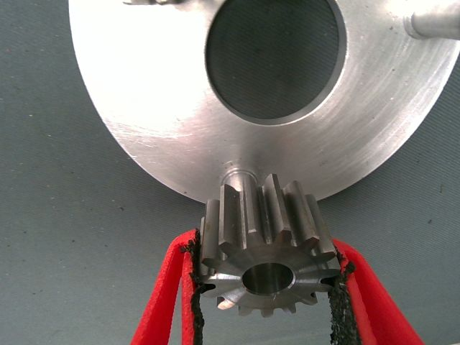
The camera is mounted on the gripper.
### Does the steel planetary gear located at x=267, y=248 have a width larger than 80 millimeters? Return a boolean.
false

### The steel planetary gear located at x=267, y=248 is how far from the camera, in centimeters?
7.4 centimeters

